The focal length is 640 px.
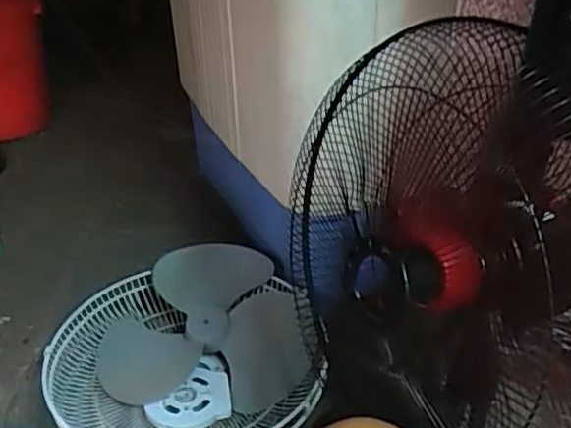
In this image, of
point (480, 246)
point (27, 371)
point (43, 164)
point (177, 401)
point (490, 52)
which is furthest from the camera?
point (43, 164)

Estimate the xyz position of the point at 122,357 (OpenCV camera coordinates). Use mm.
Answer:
(-257, 227, 992)

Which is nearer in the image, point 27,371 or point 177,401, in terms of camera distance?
point 177,401

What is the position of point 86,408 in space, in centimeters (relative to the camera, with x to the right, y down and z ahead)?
(-28.8, 28.3, 90.9)

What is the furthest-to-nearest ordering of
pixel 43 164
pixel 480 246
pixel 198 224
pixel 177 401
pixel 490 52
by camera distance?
pixel 43 164 > pixel 198 224 > pixel 177 401 > pixel 480 246 > pixel 490 52

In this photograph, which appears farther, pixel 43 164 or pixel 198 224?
pixel 43 164

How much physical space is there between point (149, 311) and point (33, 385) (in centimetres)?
21.4

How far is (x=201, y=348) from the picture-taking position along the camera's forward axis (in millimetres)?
993

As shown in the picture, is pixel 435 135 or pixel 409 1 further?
pixel 409 1

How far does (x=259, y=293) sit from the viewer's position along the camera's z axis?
102.9cm

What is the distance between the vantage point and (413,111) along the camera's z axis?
0.63 meters

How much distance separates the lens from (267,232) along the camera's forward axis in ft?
4.14

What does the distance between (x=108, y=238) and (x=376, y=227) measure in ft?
2.92

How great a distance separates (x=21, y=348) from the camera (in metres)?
1.06

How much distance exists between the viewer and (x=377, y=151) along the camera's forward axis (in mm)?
717

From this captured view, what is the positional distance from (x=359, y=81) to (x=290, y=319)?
43.5cm

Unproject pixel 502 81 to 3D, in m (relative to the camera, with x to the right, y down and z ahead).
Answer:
(0.206, -0.125, 0.620)

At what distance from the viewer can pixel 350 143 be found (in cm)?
74.3

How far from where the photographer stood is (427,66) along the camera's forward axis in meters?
0.55

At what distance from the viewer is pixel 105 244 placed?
1369 millimetres

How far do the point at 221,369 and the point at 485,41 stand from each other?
0.64m

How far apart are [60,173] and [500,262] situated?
1.16 meters

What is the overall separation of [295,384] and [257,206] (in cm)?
40.2
